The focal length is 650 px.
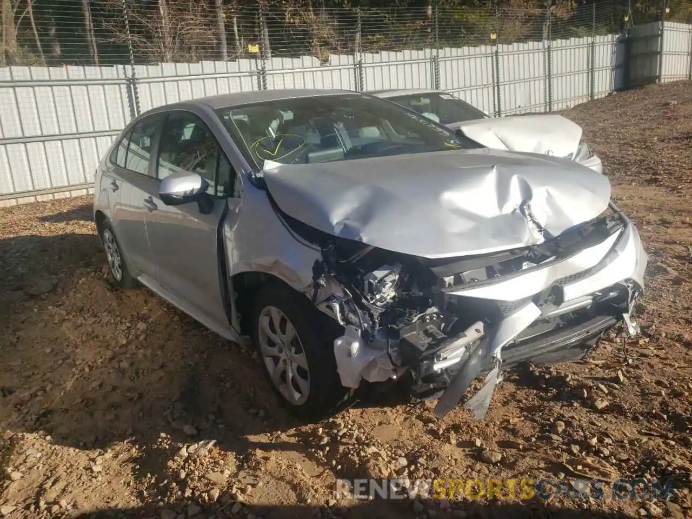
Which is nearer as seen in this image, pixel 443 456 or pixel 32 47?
pixel 443 456

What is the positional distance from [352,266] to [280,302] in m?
0.45

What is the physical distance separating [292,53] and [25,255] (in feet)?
31.3

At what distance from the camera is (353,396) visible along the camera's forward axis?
307cm

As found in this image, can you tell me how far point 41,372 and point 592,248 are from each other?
356 centimetres

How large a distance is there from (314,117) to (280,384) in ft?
5.62

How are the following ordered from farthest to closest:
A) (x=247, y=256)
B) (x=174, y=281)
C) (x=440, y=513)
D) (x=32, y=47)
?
(x=32, y=47), (x=174, y=281), (x=247, y=256), (x=440, y=513)

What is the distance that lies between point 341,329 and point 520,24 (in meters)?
21.1

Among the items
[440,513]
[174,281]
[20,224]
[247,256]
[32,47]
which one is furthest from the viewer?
[32,47]

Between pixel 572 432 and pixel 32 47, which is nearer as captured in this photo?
pixel 572 432

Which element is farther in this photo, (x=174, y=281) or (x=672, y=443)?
(x=174, y=281)

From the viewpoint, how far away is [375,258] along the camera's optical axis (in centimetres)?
295

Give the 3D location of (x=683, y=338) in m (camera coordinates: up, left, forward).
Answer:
(-0.49, -2.08, 3.99)

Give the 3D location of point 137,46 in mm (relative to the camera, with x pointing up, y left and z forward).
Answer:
(4309, 4233, 13094)

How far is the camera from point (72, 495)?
304 centimetres

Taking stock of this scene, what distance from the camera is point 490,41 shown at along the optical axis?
59.3ft

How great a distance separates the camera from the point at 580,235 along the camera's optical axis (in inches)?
127

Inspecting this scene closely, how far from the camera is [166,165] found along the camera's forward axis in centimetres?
431

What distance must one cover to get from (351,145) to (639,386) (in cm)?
212

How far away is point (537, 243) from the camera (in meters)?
2.95

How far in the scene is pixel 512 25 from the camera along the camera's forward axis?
21203mm

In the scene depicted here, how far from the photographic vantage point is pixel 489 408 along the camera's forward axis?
3.38 m

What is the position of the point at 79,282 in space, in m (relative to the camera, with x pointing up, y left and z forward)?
(-0.20, 2.32, 5.63)
